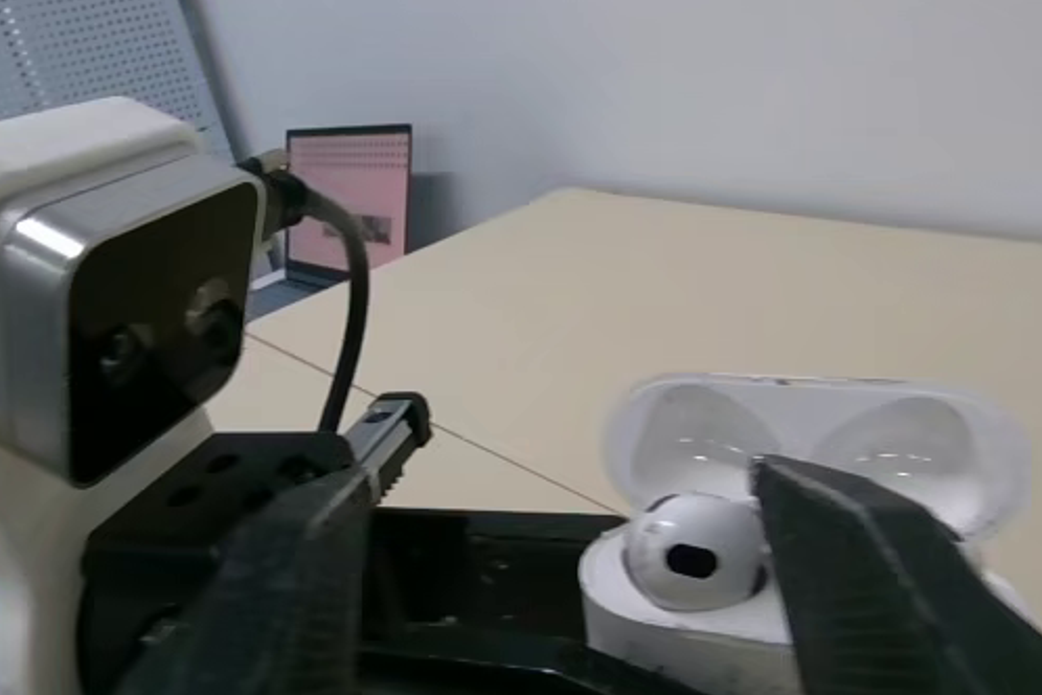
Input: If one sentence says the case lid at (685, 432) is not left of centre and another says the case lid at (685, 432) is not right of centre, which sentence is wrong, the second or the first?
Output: The second.
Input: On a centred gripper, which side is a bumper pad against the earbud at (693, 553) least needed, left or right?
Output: Left.
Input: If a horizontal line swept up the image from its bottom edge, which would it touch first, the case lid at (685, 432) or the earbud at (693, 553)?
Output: The earbud.
